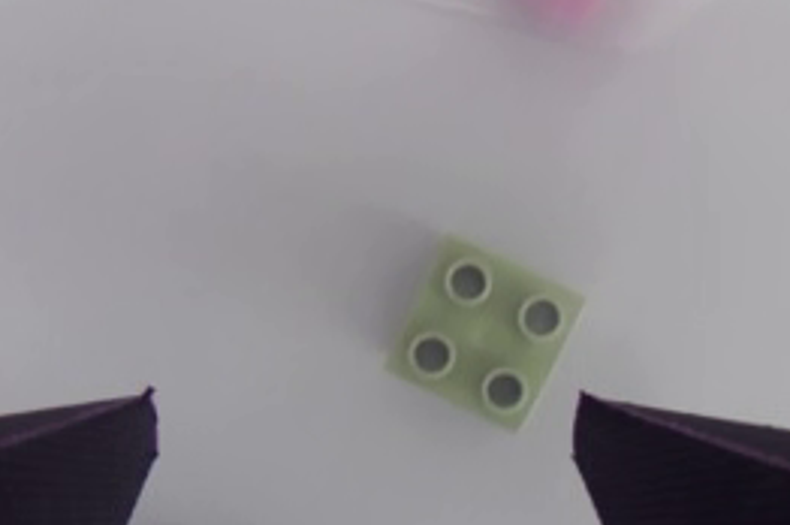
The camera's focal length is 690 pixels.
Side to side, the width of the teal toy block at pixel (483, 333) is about 30 mm.
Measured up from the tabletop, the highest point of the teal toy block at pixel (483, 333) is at 22 mm.
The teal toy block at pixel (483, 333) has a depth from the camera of 135 mm.
